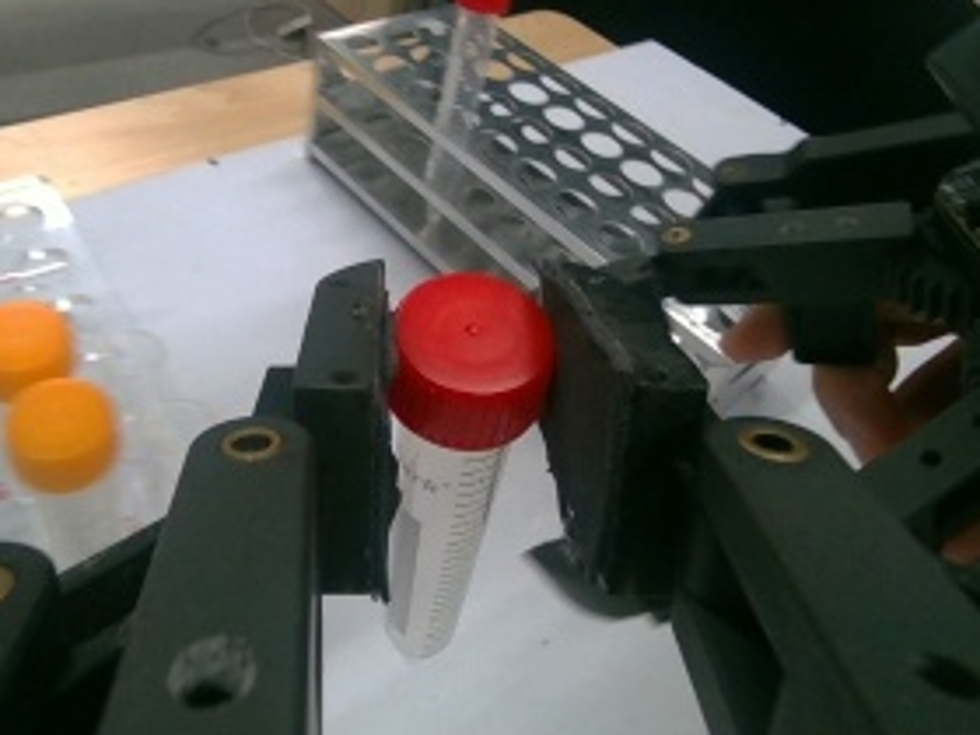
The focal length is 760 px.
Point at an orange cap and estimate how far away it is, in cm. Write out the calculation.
Location: (61, 411)
Opposite edges: (5, 435), (117, 435)
Apparent size = 117 - 5 = 112 px
True size ≈ 2.0 cm
Distance from the camera = focal length * true size / apparent size = 760 * 2.0 / 112 = 13.6 cm
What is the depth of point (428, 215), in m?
0.368
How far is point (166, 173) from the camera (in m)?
0.393
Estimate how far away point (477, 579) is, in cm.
26.8
